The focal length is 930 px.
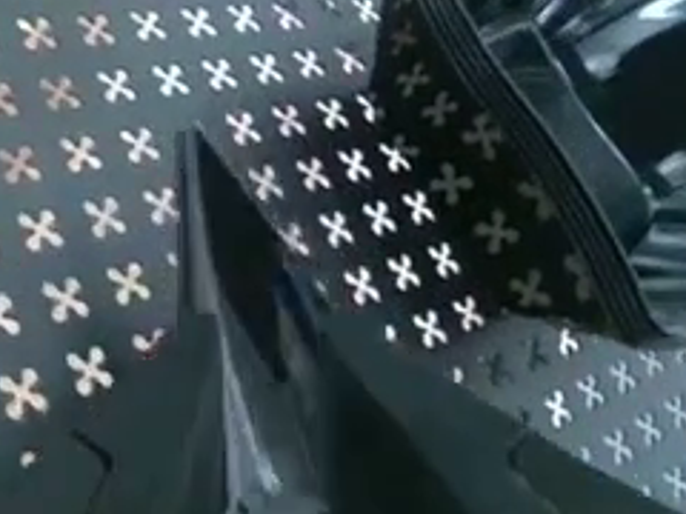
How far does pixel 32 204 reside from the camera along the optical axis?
0.457ft

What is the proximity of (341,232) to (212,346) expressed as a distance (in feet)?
0.268

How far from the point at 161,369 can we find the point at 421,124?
0.109m

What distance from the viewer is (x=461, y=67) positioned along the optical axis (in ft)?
0.528

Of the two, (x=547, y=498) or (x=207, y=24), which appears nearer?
(x=547, y=498)

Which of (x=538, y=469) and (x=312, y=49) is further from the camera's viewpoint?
(x=312, y=49)

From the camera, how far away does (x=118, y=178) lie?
0.150 m

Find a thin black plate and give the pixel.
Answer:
[224, 286]

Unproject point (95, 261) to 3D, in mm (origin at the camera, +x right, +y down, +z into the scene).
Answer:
(-39, 1, 142)

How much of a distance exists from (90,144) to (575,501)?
0.105 meters

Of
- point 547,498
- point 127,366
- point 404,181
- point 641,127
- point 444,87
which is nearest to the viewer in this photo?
point 547,498

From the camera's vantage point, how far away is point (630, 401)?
0.667ft

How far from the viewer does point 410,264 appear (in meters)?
0.182

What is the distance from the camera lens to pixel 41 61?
15.0cm

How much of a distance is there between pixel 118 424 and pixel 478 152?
0.112m

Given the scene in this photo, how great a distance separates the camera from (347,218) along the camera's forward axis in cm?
17.7

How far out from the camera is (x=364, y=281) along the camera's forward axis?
0.174m

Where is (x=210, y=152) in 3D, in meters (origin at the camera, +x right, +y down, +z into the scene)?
(-0.023, -0.018, 0.157)
